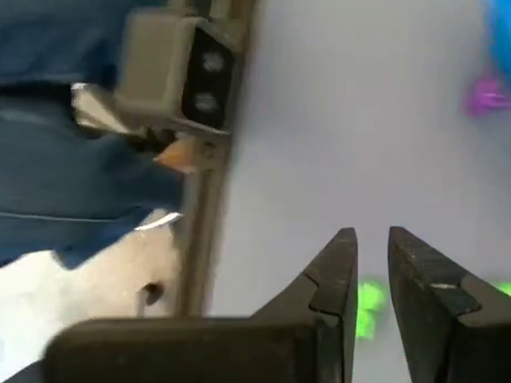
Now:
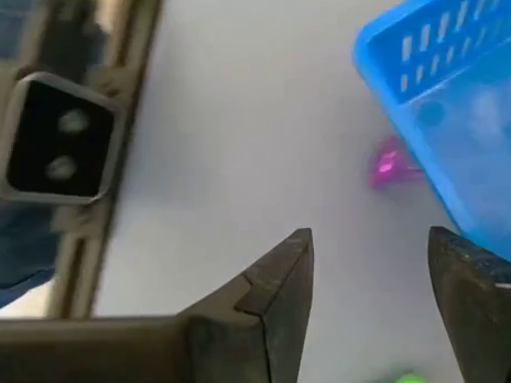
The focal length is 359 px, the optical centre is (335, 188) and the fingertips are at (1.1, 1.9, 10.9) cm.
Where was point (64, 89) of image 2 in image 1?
[210, 34]
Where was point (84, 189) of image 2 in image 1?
[217, 124]
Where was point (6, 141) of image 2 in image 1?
[177, 74]
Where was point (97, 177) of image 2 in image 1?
[222, 115]
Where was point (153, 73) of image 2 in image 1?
[265, 23]
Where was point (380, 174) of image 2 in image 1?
[477, 105]
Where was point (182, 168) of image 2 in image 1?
[291, 108]
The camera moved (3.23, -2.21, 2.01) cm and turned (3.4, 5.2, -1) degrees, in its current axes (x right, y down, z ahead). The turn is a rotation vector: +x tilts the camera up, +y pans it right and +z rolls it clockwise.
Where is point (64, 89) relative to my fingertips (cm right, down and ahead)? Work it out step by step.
In image 1: (210, 34)
Lens distortion: small
With the camera's turn undone = (210, 34) rotated by (-3.4, -5.2, 1) degrees = (178, 51)
Disparity in x = 178 - 64 = 114 px
Pixels from centre = 178 - 335 = -157 px
Depth = (focal length × move right - pixels from centre × move ahead) / disparity = (359 × 3.23 - (-157) × 2.01) / 114 = (1159.57 - (-315.57)) / 114 = 1475.14 / 114 = 12.9 cm
Right of the camera = (x - centre x) × depth / focal length = (64 - 335) × 12.9 / 359 = -9.7 cm
Down from the camera = (y - centre y) × depth / focal length = (89 - 188) × 12.9 / 359 = -3.6 cm
From the fingertips = (right, down, depth) - fingertips = (-9.7, -3.6, 12.9) - (1.1, 1.9, 10.9) = (-10.8, -5.5, 2.0) cm
Between the fingers? no
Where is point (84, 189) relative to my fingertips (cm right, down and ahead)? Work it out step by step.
In image 1: (217, 124)
Lens distortion: small
With the camera's turn undone = (217, 124) rotated by (-3.4, -5.2, 1) degrees = (182, 142)
Disparity in x = 182 - 84 = 98 px
Pixels from centre = 182 - 335 = -153 px
Depth = (focal length × move right - pixels from centre × move ahead) / disparity = (359 × 3.23 - (-153) × 2.01) / 98 = (1159.57 - (-307.53)) / 98 = 1467.1 / 98 = 15.0 cm
Right of the camera = (x - centre x) × depth / focal length = (84 - 335) × 15.0 / 359 = -10.5 cm
Down from the camera = (y - centre y) × depth / focal length = (189 - 188) × 15.0 / 359 = 0.0 cm
From the fingertips = (right, down, depth) - fingertips = (-10.5, 0.0, 15.0) - (1.1, 1.9, 10.9) = (-11.6, -1.9, 4.1) cm
Between the fingers? no
